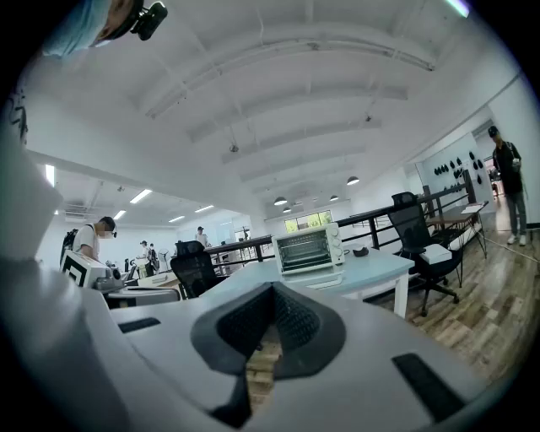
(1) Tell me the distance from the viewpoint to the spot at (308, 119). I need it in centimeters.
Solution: About 282.4 centimeters.
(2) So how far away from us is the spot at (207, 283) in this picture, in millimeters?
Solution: I'd say 1197 millimeters.
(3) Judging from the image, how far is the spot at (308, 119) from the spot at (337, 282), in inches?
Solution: I get 149.5 inches.
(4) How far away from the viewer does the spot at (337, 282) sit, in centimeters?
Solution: Around 51.8 centimeters.
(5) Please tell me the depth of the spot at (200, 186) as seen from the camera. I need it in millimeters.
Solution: Roughly 2991 millimeters from the viewpoint.
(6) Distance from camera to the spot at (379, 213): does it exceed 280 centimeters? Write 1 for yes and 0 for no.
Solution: 0
